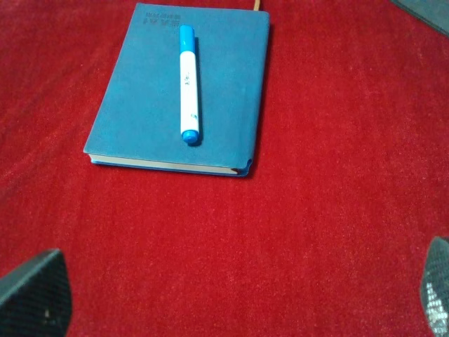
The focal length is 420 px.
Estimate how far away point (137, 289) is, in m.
0.33
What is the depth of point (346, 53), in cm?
45.8
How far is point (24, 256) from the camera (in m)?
0.35
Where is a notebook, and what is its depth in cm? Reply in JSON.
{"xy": [141, 105], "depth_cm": 40.9}
